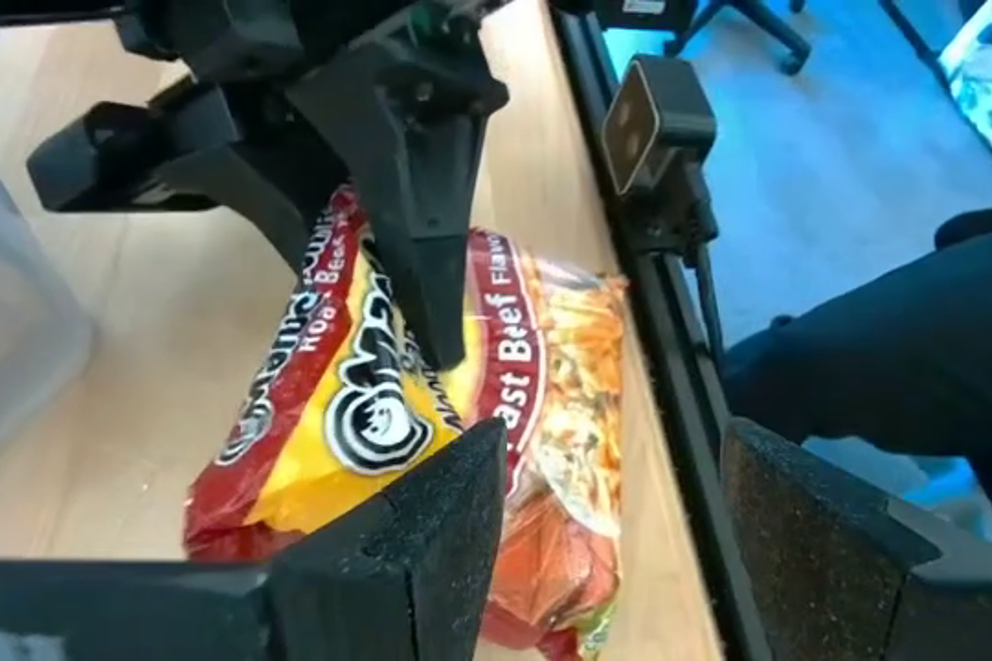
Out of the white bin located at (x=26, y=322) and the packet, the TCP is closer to the packet.
